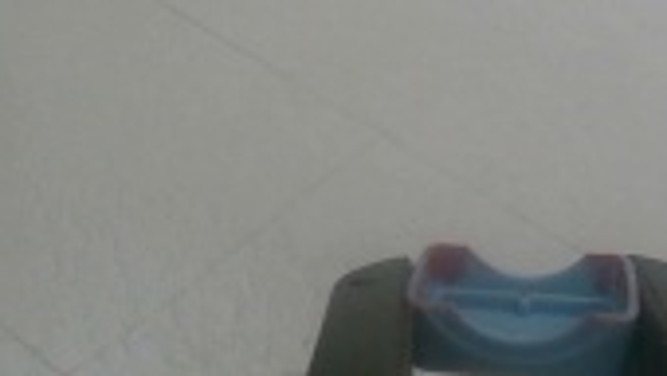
Check: the blue plastic cap at (x=523, y=315) nearer than 10 cm to camera? -> Yes.
Quick one: depth of point (x=323, y=248)? In centimeters, please. -> 18.0 cm.
Is point (x=351, y=95) less than 50 cm out from the lens? -> Yes.
Along the viewing direction, how far away is point (x=417, y=346)? In centimeters, please. -> 8.3 cm.
How far is point (x=437, y=52) from where the picture was taken? In centimeters, please. -> 23.2 cm.
